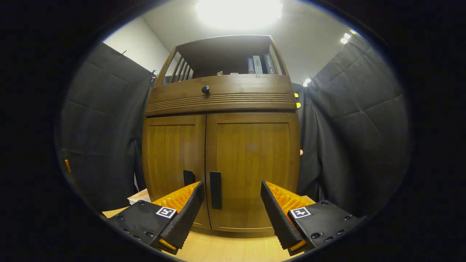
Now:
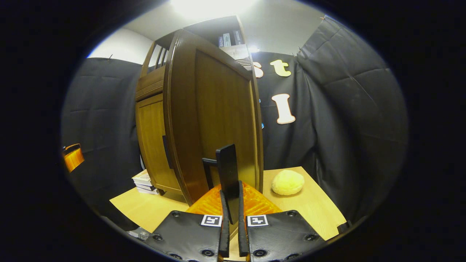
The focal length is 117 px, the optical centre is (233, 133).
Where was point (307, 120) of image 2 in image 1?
[313, 153]
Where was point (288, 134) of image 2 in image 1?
hidden
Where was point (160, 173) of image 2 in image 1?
hidden
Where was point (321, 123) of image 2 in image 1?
[327, 155]
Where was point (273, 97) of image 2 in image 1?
hidden
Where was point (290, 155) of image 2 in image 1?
hidden
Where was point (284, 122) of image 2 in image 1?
hidden
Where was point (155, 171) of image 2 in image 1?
hidden
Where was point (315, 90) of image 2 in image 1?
[323, 123]
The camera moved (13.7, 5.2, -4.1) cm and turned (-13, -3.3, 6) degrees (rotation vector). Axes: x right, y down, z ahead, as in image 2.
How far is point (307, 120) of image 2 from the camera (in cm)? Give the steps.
In image 1: (313, 153)
Lens distortion: too large to triangulate
Depth: about 97.3 cm
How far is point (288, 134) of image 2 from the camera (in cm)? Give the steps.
In image 1: hidden, so can't triangulate
Depth: about 106.0 cm
